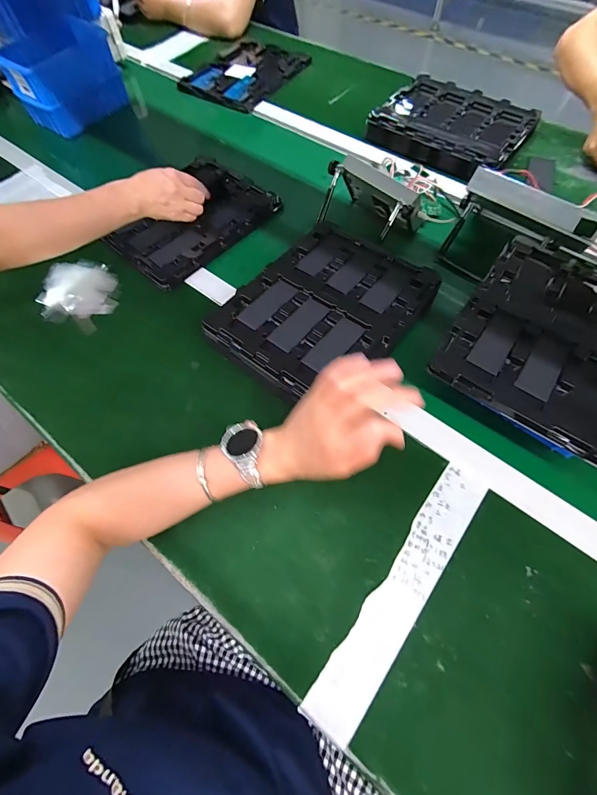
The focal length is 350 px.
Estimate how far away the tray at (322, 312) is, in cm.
50.2
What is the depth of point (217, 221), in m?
0.620
